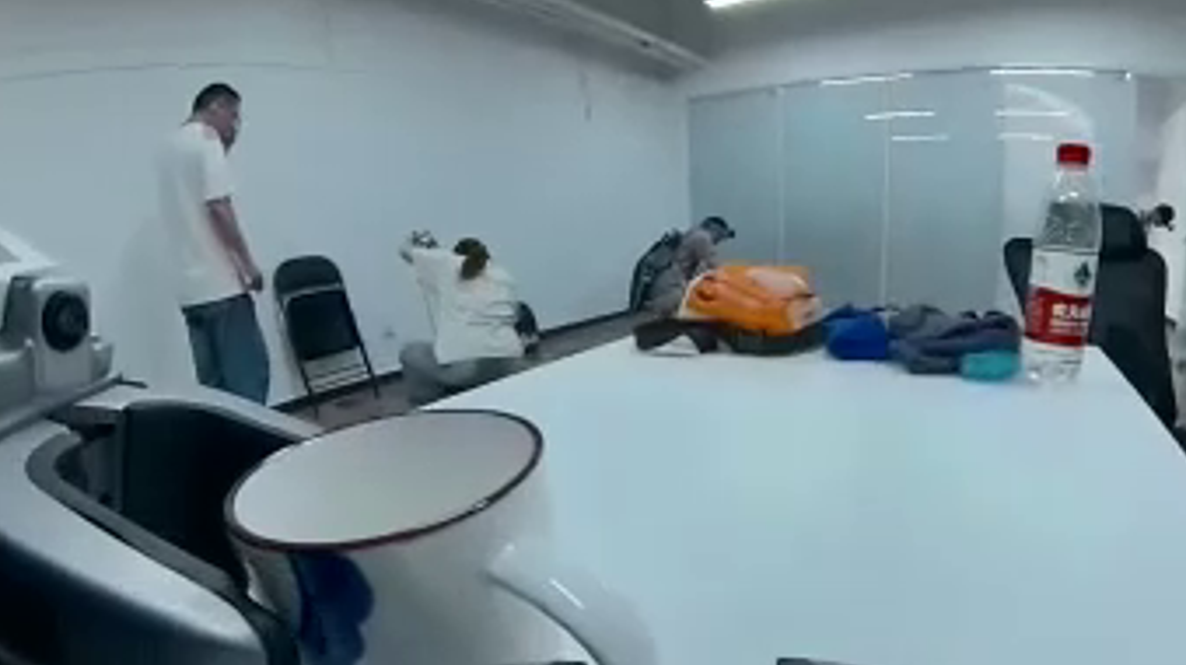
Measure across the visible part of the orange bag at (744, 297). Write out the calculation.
Real size ≈ 15.7 cm
Endpoints: (689, 292), (821, 304)
Apparent size = √((821 - 689)² + (304 - 292)²) = 133 px
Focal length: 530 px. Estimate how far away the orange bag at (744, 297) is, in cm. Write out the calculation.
Distance = focal length × real size / apparent size = 530 × 15.7 / 133 = 62.6 cm
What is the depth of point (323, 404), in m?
3.030
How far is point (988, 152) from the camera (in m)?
3.886
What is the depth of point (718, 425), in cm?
41.5
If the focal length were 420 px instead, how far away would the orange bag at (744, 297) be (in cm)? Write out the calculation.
Distance = focal length × real size / apparent size = 420 × 15.7 / 133 = 49.6 cm
